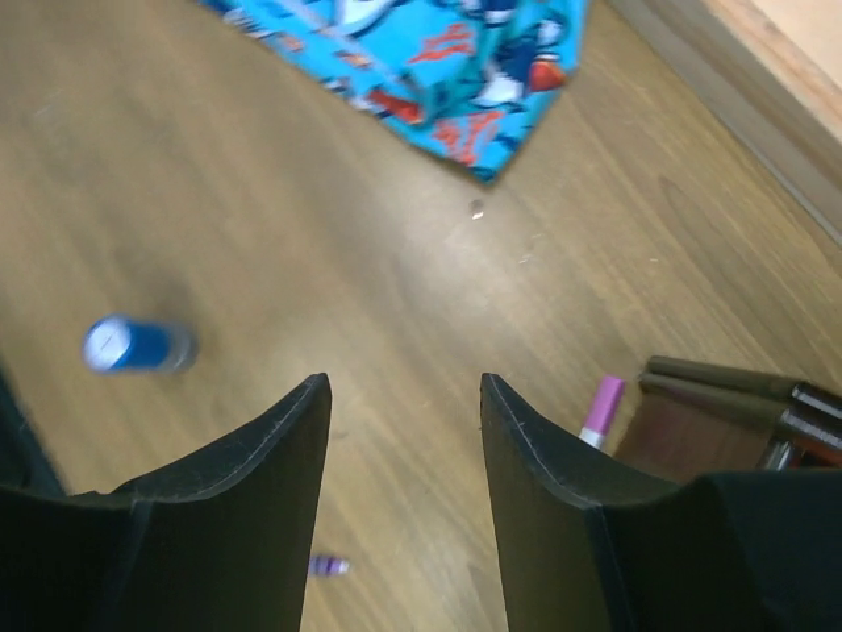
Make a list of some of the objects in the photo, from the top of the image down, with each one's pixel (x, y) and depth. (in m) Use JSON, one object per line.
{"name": "blue patterned cloth", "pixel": [466, 82], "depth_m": 0.288}
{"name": "blue cylindrical container", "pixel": [117, 342], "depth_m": 0.254}
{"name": "purple marker", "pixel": [599, 421], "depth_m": 0.272}

